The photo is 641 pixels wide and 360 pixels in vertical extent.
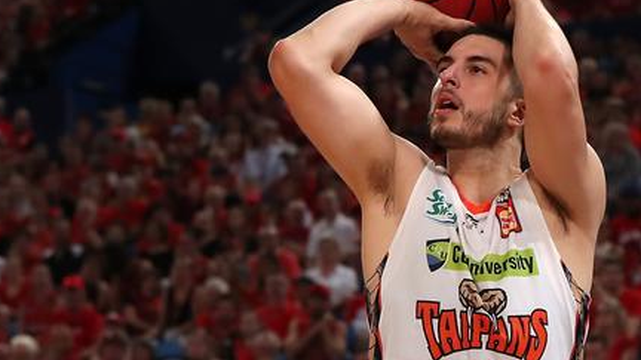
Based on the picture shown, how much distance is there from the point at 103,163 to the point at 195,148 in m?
0.92

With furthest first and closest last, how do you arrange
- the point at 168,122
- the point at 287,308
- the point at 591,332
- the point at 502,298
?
the point at 168,122
the point at 287,308
the point at 591,332
the point at 502,298

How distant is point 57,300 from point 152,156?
279 cm

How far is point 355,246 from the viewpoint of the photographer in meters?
12.2

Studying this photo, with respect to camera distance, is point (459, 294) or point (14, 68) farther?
point (14, 68)

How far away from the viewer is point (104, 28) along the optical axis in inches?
727

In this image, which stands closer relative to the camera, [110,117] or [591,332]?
[591,332]

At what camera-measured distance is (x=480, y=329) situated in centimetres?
393

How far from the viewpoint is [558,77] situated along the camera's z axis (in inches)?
156

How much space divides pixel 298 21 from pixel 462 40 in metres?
13.3

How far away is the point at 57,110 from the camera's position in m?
17.4

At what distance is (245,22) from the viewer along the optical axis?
17322 millimetres

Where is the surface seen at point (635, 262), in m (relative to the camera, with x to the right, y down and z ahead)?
(2.04, 0.54, 10.71)

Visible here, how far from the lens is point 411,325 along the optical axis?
396cm

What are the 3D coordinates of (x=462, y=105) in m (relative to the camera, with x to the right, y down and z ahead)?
(0.36, -0.19, 4.18)

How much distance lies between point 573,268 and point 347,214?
8632mm

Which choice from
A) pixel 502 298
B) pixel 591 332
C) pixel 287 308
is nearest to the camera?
pixel 502 298

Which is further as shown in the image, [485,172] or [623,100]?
[623,100]

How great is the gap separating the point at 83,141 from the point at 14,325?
3448 mm

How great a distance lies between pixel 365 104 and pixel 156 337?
8.05 meters

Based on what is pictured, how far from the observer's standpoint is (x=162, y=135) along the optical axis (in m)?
15.5

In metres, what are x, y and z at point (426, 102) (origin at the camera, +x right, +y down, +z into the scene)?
(0.86, -0.63, 13.42)

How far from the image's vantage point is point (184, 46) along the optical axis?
18.1 m
